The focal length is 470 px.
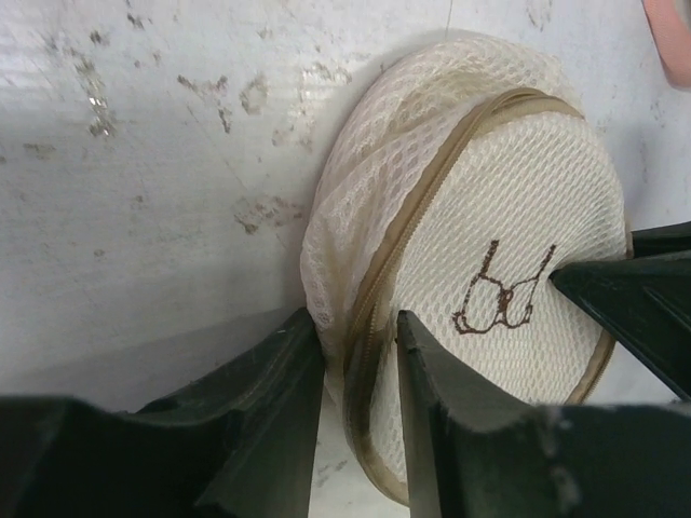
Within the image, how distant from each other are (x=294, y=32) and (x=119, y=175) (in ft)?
0.202

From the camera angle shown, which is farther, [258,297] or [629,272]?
[629,272]

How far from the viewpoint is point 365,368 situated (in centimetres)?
13.6

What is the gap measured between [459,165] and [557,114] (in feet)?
0.159

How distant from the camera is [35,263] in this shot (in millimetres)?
106

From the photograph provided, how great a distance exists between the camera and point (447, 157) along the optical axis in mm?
132

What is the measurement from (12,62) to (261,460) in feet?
0.304

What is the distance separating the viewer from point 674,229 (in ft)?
0.723

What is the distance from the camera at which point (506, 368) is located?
7.76 inches

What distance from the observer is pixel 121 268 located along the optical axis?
0.117 meters

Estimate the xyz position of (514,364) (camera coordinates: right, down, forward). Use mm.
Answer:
(74, 46, 199)

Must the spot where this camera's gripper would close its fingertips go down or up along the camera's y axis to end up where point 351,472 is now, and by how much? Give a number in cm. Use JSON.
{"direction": "down", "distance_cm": 6.4}

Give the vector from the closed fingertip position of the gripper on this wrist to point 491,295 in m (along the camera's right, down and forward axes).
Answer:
(0.053, -0.005, 0.030)

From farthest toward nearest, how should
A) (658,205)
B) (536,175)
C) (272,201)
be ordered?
(658,205)
(536,175)
(272,201)

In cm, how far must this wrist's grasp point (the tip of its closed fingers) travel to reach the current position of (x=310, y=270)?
2.6

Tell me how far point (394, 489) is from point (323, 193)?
105 millimetres

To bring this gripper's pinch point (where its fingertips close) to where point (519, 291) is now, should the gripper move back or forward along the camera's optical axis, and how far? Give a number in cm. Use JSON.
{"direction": "forward", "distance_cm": 3.9}

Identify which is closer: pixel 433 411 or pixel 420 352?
pixel 433 411

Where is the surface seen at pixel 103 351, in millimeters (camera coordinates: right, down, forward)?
(-60, 23, 118)

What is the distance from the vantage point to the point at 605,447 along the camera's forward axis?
0.030 meters

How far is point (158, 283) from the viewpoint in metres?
0.123

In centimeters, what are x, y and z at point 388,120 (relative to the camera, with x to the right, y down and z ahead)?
(1.3, -4.2, 14.3)

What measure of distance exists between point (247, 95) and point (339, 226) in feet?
0.140

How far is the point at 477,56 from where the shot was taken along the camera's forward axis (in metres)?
0.161

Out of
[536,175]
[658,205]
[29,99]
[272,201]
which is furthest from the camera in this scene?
[658,205]

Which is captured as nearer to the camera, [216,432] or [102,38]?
[216,432]

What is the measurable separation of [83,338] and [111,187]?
3.7 cm
